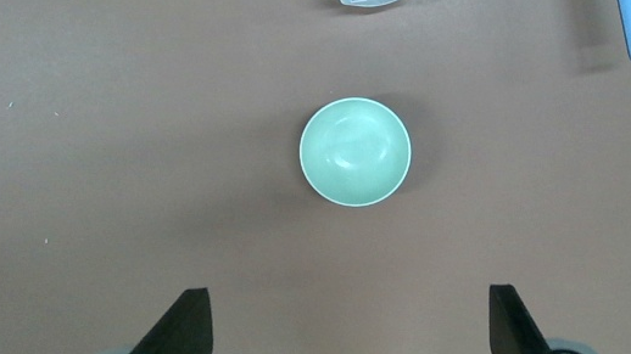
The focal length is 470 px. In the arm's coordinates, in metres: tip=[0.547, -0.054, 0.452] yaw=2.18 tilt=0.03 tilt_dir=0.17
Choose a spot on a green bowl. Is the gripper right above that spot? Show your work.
Green bowl: at (356, 145)
Spot straight below the gripper: (375, 119)
Error right in the picture ≈ -0.025 m
Error up in the picture ≈ -0.034 m
Picture right, in the arm's axes = (cos(yaw), sin(yaw)) = (cos(2.18), sin(2.18)) = (-0.572, 0.820)
Picture up, in the arm's axes = (-sin(yaw), cos(yaw)) = (-0.820, -0.572)
Move = error right × picture right + error up × picture up = -0.025 × (-0.572, 0.820) + (-0.034) × (-0.820, -0.572) = (0.042, -0.001) m
Goal = tip + move = (0.547, -0.054) + (0.042, -0.001) = (0.589, -0.055) m
Distance to move = √(0.042² + (-0.001)²) = 0.042 m
Lined up (within 0.02 m)? 0.042 ≥ 0.02, so no
